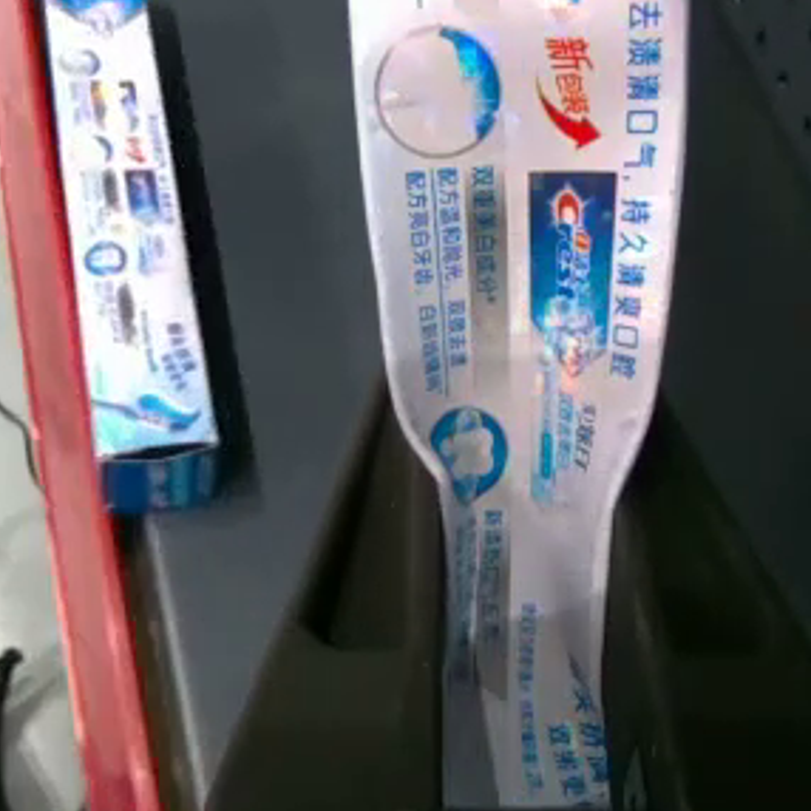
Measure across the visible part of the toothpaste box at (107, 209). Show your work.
True size ≈ 3.0 cm
Edges: (69, 215), (175, 200)
Apparent size = √((175 − 69)² + (215 − 200)²) = 107 px
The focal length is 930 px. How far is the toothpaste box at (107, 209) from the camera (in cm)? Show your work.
Depth = focal length × true size ÷ apparent size = 930 × 3.0 ÷ 107 = 26.1 cm
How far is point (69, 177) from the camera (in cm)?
27.1
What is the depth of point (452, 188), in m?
0.083
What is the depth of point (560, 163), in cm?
8.3
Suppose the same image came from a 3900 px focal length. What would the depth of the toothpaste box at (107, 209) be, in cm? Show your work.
Depth = focal length × true size ÷ apparent size = 3900 × 3.0 ÷ 107 = 109.3 cm
